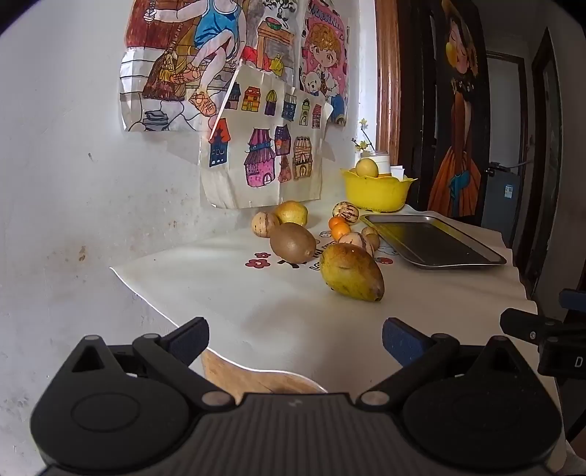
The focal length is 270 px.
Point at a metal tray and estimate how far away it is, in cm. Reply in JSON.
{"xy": [424, 240], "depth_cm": 47.6}
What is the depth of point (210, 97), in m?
0.360
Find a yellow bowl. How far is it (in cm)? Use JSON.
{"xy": [383, 192], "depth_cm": 64.4}
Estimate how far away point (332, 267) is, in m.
0.262
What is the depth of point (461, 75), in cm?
93.2
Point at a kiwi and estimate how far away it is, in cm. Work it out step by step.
Location: (292, 242)
Opposite edges: (272, 230), (313, 255)
Size in pixels = sqrt((313 - 272)^2 + (255 - 230)^2) = 48 px
True size: about 6.2 cm
Depth = focal length * true size / size in pixels = 270 * 6.2 / 48 = 34.9 cm
